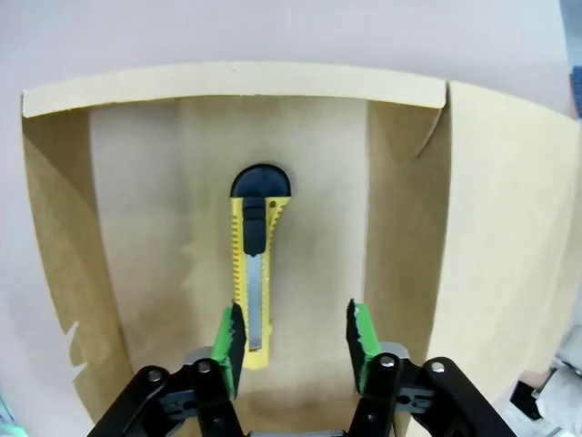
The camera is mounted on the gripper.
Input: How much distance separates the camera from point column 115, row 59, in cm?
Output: 16.8
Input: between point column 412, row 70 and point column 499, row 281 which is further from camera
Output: point column 412, row 70
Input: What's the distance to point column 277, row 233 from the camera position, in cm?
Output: 21.6
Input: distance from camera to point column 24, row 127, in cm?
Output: 9.6
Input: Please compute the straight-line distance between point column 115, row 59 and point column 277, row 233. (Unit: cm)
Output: 15.7
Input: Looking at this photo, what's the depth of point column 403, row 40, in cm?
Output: 20.3
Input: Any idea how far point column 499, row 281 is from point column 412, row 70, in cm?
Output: 15.5
